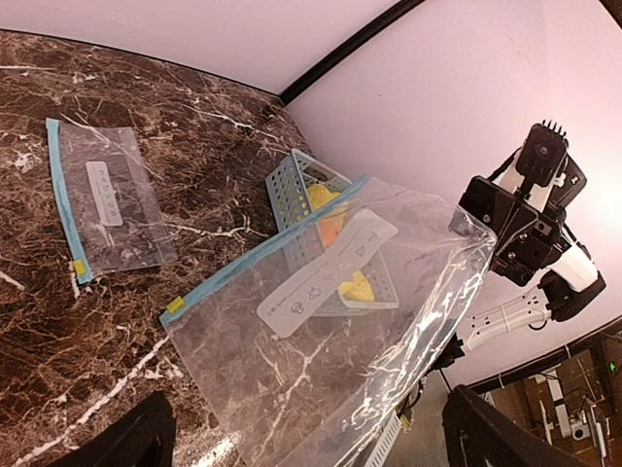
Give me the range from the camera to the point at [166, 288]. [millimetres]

349 mm

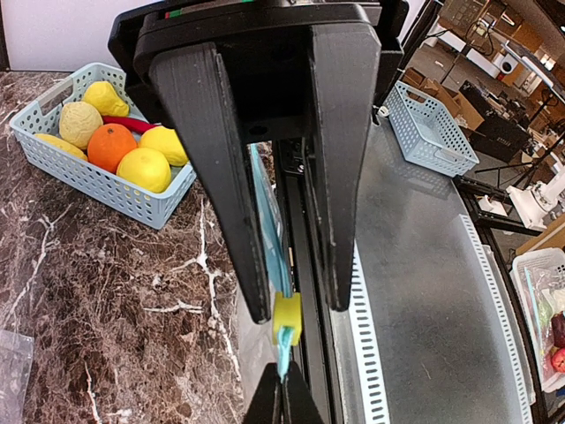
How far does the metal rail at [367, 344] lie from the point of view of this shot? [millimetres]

376 mm

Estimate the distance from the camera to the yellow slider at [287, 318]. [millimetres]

85 mm

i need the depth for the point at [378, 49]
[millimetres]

71 mm

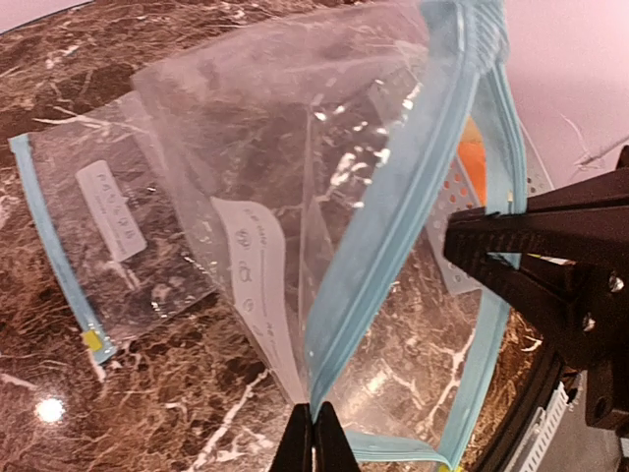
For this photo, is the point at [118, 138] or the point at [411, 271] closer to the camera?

the point at [118, 138]

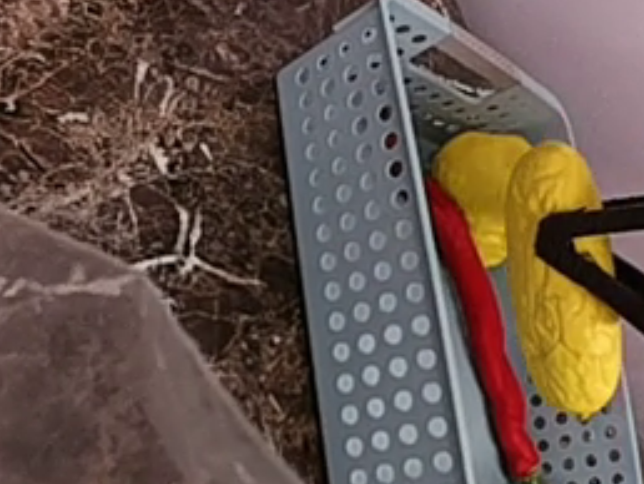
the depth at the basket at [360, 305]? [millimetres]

391 mm

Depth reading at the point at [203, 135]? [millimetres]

407 mm

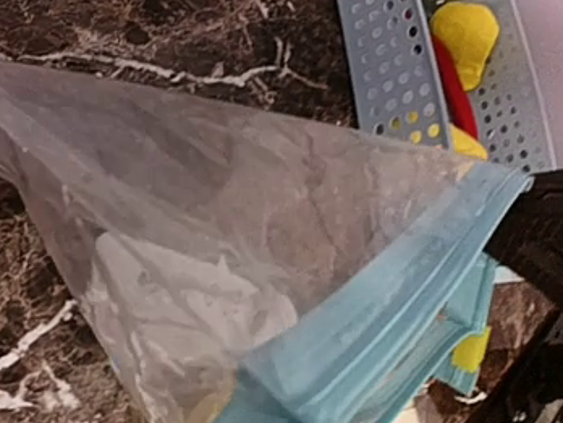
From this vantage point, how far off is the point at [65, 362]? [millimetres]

245 mm

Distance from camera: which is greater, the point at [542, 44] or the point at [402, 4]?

the point at [542, 44]

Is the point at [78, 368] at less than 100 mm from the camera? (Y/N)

N

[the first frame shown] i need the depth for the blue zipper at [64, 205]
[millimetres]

283 mm

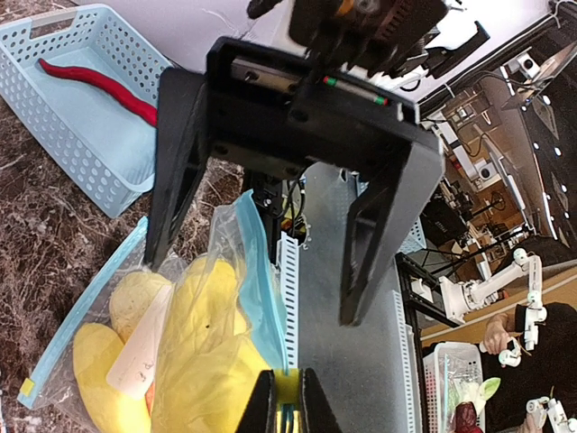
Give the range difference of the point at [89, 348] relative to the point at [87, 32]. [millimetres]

-153 mm

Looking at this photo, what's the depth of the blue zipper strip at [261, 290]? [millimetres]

114 mm

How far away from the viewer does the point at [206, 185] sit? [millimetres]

459 mm

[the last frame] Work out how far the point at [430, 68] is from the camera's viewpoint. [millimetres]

384 mm

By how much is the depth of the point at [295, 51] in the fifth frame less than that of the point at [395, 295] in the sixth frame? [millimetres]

321 mm

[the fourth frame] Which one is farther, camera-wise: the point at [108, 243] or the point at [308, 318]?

the point at [308, 318]

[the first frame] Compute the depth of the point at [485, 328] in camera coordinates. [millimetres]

559 mm

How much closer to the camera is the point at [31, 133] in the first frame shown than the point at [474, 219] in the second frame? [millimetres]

360 mm

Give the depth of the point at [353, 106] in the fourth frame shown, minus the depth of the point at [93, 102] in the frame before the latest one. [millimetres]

144 mm

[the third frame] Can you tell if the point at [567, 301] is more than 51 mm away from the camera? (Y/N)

Y

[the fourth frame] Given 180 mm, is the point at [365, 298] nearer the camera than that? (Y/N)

N

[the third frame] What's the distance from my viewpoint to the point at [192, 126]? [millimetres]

287 mm

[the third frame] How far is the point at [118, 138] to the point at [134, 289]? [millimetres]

135 mm

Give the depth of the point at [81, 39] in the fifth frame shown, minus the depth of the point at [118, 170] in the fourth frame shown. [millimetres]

-79 mm

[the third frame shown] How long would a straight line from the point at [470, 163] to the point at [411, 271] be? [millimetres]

132 mm

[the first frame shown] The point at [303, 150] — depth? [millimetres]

829 mm

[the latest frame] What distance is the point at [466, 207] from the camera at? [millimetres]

3669 mm

